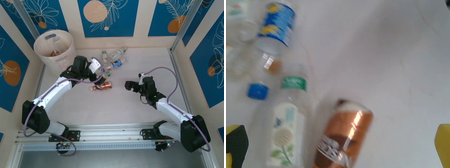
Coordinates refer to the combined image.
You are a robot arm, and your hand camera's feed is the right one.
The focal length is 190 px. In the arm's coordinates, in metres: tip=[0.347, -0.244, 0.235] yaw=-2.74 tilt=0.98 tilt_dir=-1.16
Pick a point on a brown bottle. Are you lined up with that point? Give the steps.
Brown bottle: at (339, 142)
Spot straight below the gripper: (345, 158)
Error right in the image ~ -0.006 m
Error up in the image ~ 0.018 m
Image right, in the arm's axes = (cos(yaw), sin(yaw)) = (cos(-2.74), sin(-2.74)) = (-0.920, -0.391)
Image up, in the arm's axes = (-sin(yaw), cos(yaw)) = (0.391, -0.920)
Move = error right * image right + error up * image up = -0.006 * (-0.920, -0.391) + 0.018 * (0.391, -0.920) = (0.013, -0.014) m
Target = tip + move = (0.347, -0.244) + (0.013, -0.014) = (0.360, -0.258) m
Distance to move = sqrt(0.013**2 + (-0.014)**2) = 0.019 m
Lined up (within 0.02 m)? 0.019 < 0.02, so yes
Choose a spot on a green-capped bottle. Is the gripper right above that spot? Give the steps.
Green-capped bottle: at (287, 132)
Spot straight below the gripper: (345, 158)
Error right in the image ~ -0.074 m
Error up in the image ~ 0.030 m
Image right, in the arm's axes = (cos(yaw), sin(yaw)) = (cos(-2.74), sin(-2.74)) = (-0.920, -0.391)
Image up, in the arm's axes = (-sin(yaw), cos(yaw)) = (0.391, -0.920)
Move = error right * image right + error up * image up = -0.074 * (-0.920, -0.391) + 0.030 * (0.391, -0.920) = (0.080, 0.001) m
Target = tip + move = (0.347, -0.244) + (0.080, 0.001) = (0.427, -0.243) m
Distance to move = sqrt(0.080**2 + 0.001**2) = 0.080 m
Lined up (within 0.02 m)? 0.080 >= 0.02, so no
